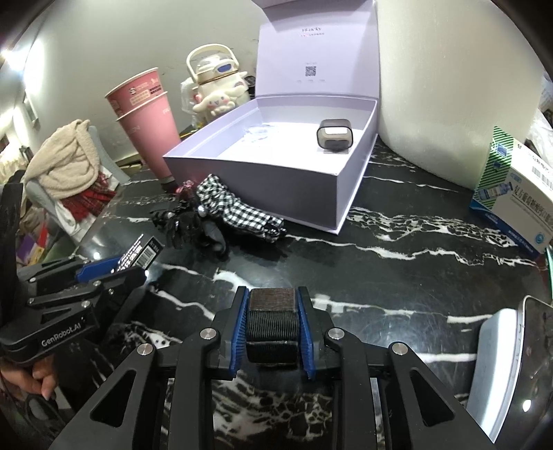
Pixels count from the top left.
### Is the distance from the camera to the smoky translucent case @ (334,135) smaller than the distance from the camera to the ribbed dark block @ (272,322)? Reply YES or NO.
NO

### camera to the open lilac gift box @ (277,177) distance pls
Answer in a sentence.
The distance between the lens and the open lilac gift box @ (277,177) is 16 centimetres.

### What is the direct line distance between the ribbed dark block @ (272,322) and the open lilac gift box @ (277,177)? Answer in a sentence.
The straight-line distance between the ribbed dark block @ (272,322) and the open lilac gift box @ (277,177) is 11 centimetres.

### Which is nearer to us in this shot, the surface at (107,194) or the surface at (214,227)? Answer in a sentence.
Comparing how far the surface at (107,194) and the surface at (214,227) are from the camera, the nearer is the surface at (214,227).

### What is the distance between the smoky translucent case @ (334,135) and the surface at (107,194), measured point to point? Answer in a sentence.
The distance of the smoky translucent case @ (334,135) from the surface at (107,194) is about 92 centimetres.

